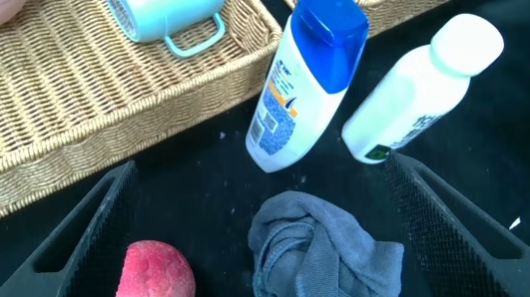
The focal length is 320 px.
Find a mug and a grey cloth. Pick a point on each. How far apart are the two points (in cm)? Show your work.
Mug: pixel (152, 19), depth ≈ 29.7 cm
Grey cloth: pixel (326, 277), depth ≈ 21.5 cm
Difference across the image ≈ 25.4 cm
Depth difference = 29.7 - 21.5 = 8.2 cm
Straight-line distance = sqrt(difference across the image^2 + depth difference^2) = sqrt(25.4^2 + 8.2^2) = 26.7 cm
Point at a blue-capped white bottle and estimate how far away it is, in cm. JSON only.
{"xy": [317, 56], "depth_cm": 18.5}
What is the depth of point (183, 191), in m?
0.292
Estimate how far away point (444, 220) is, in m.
0.085
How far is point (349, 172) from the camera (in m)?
0.328
